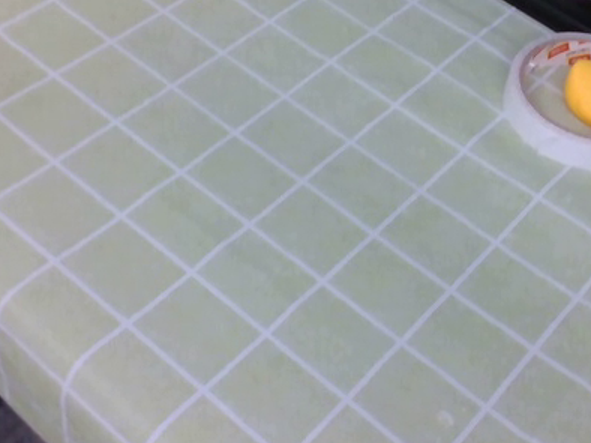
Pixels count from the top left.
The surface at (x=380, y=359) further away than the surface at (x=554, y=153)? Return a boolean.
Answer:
False
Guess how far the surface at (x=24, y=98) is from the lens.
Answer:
Approximately 48.7 centimeters
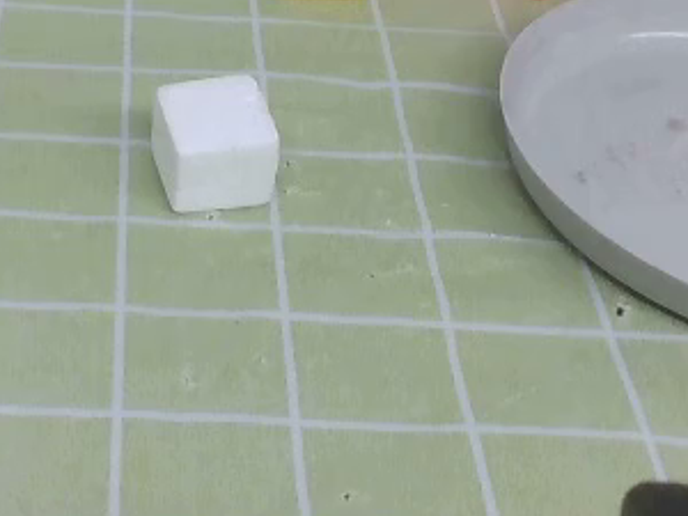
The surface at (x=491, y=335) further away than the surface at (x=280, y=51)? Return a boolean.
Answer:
False
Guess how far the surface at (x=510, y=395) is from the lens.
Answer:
Approximately 41.4 centimeters
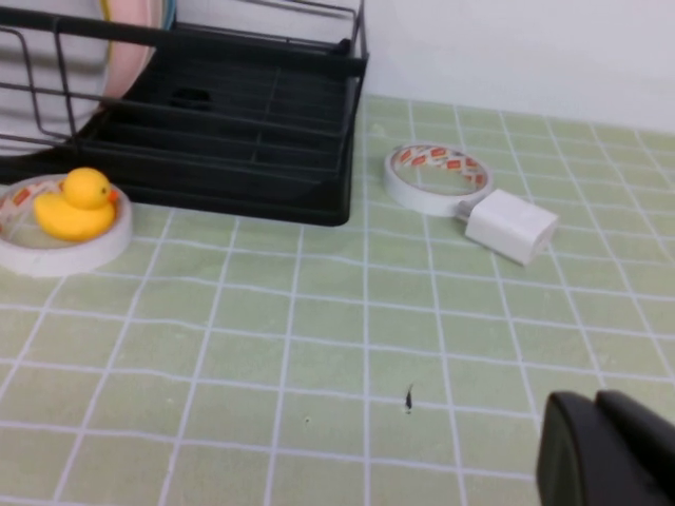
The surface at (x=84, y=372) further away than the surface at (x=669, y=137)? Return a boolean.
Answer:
False
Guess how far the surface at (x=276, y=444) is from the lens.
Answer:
Approximately 34.1 centimeters
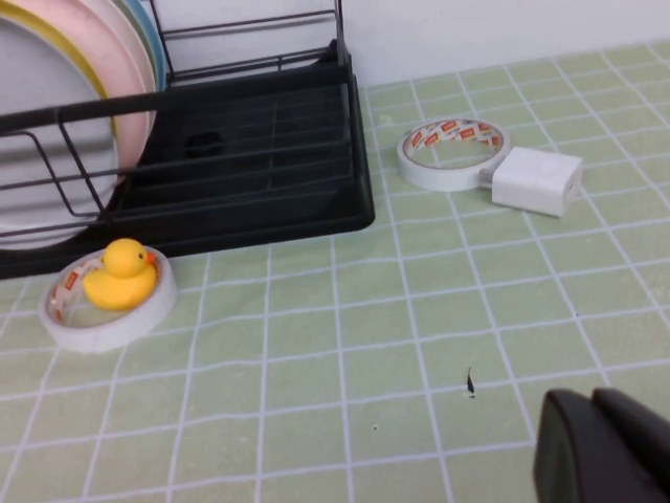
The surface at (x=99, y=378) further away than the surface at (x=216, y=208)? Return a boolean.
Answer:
False
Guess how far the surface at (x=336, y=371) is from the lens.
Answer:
Approximately 39.5 centimeters
